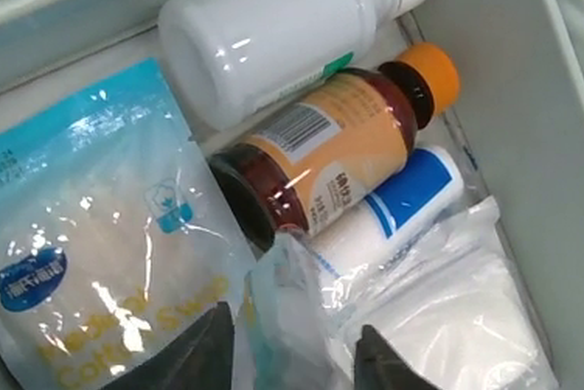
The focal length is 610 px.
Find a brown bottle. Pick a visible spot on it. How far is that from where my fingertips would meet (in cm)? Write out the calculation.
Where the fingertips would meet: at (284, 337), depth ~ 14.9 cm
Brown bottle: at (337, 145), depth ~ 20.7 cm
Ahead = object depth - fingertip depth = 20.7 - 14.9 = 5.8 cm
Right of the fingertips ~ 1.6 cm
Down from the fingertips ~ -5.8 cm
Total distance = sqrt(ahead**2 + right**2 + down**2) = sqrt(5.8**2 + 1.6**2 + (-5.8)**2) = 8.4 cm
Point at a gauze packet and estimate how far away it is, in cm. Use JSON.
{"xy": [454, 331], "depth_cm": 26.5}
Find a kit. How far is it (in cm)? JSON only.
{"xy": [555, 191], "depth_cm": 24.9}
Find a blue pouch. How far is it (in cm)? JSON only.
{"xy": [75, 271], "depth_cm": 19.9}
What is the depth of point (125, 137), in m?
0.207
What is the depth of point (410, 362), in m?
0.258
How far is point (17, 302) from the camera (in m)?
0.192
